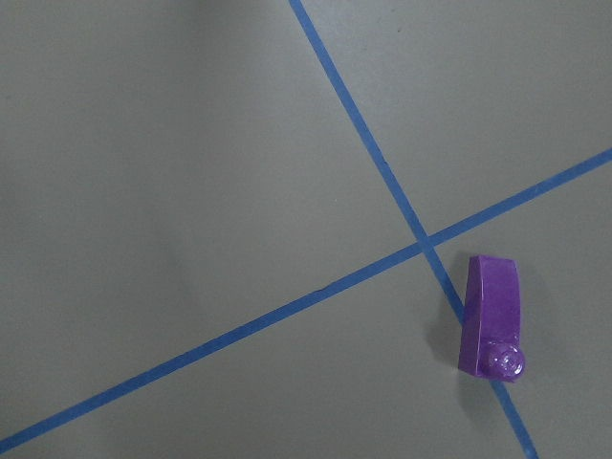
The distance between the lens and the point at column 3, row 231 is 38.8 cm.
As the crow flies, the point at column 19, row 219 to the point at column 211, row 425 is 24.4 cm.
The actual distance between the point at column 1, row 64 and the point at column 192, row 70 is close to 18.0 cm.
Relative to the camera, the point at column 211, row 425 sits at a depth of 36.2 cm.
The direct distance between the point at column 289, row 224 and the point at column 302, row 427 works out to 16.8 cm.
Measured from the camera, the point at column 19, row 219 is 39.0 cm away.
